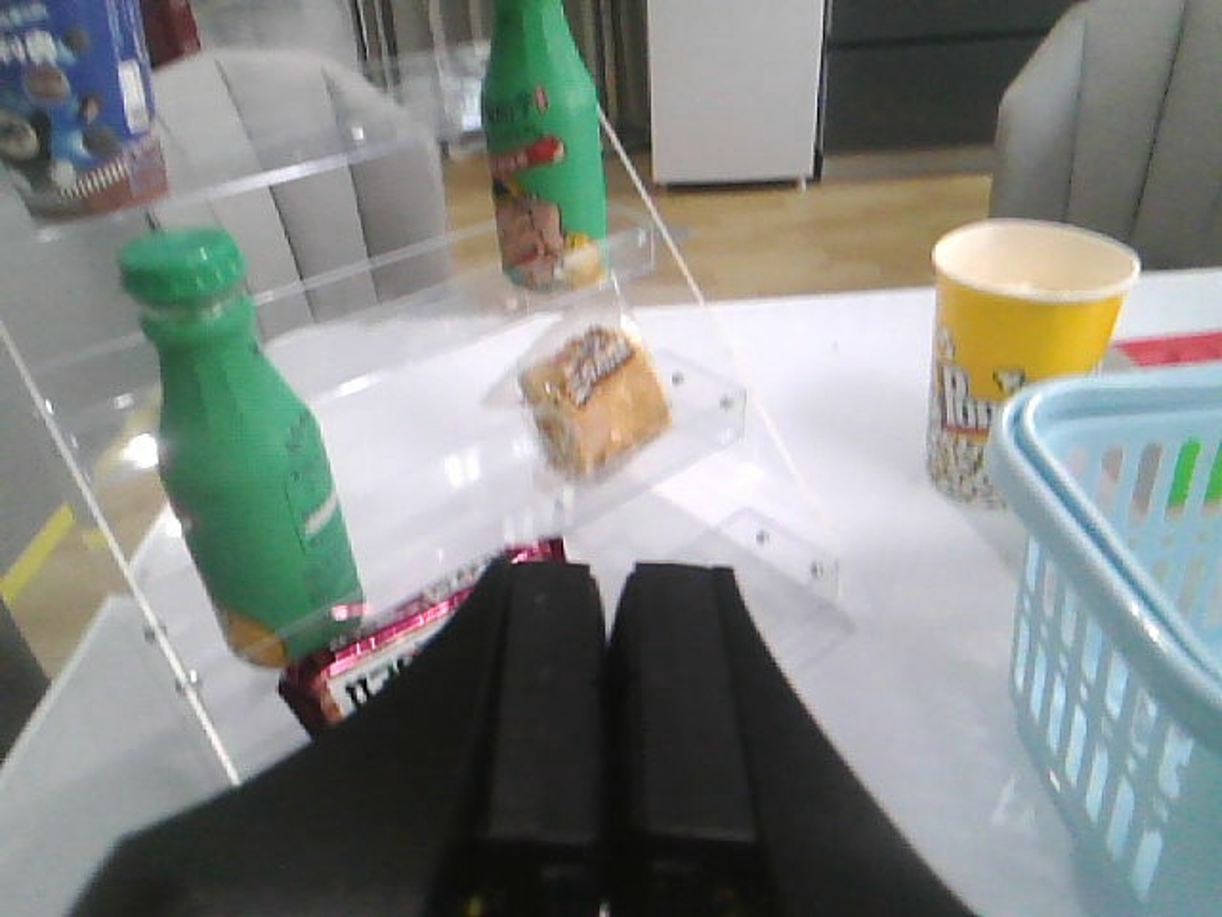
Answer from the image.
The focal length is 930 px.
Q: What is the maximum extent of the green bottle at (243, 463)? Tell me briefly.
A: Looks like 19.1 centimetres.
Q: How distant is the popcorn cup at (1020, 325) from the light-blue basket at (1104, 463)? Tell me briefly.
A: Approximately 13.2 centimetres.
